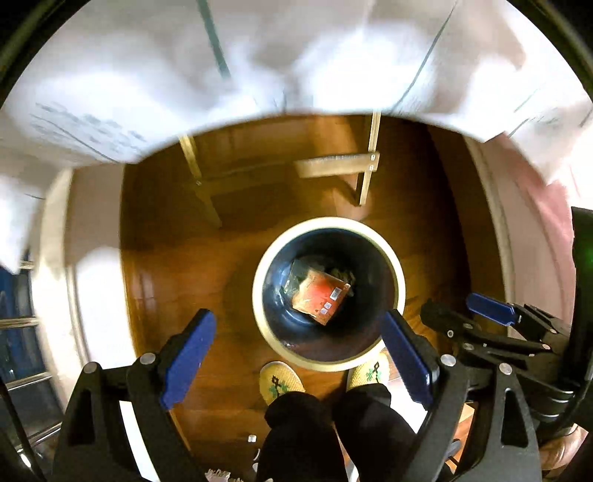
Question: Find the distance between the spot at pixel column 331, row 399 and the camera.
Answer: Roughly 54.3 centimeters

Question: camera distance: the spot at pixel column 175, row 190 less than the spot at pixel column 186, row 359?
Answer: No

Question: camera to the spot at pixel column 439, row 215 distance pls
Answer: Roughly 63.0 centimeters

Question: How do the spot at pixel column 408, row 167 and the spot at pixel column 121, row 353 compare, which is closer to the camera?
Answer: The spot at pixel column 121, row 353

